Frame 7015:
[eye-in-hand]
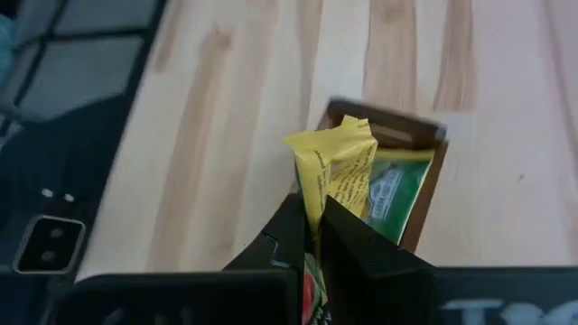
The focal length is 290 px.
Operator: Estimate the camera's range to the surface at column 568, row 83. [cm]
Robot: 21.0 cm
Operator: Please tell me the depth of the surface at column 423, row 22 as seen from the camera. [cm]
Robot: 25.7 cm
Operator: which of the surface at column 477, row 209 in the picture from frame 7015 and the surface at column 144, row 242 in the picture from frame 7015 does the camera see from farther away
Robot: the surface at column 144, row 242 in the picture from frame 7015
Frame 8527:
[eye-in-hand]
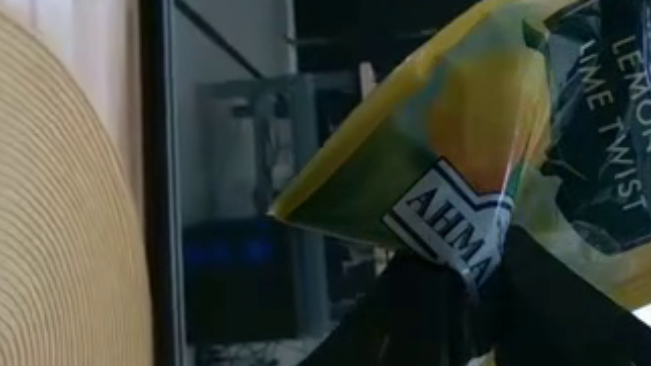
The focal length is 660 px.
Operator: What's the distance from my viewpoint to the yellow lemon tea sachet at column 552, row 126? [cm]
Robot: 10.5 cm
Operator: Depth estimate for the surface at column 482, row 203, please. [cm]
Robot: 9.4 cm
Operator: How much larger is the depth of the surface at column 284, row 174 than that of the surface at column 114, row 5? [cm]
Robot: 294.4 cm
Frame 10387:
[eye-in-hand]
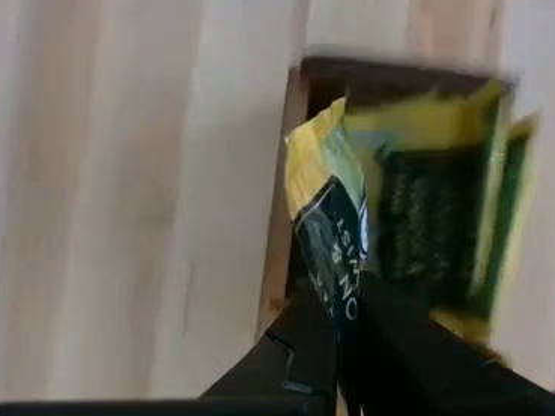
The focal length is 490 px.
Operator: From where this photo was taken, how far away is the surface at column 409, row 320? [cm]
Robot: 7.8 cm
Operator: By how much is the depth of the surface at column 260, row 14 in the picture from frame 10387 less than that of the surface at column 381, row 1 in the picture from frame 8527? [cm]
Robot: 463.9 cm
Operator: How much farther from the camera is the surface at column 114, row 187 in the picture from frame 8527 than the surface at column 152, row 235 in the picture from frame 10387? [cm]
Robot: 24.3 cm
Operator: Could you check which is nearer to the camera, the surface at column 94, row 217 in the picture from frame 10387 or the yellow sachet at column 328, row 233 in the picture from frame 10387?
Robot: the yellow sachet at column 328, row 233 in the picture from frame 10387
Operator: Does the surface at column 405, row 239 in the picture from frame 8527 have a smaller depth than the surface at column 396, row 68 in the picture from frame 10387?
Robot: yes
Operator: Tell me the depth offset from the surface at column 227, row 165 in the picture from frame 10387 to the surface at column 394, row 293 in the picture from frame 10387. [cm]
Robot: -12.5 cm
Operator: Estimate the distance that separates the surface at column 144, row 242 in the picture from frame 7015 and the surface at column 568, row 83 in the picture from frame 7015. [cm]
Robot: 35.2 cm
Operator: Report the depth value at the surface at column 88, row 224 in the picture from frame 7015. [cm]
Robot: 26.1 cm
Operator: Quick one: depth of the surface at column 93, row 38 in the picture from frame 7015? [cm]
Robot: 36.7 cm
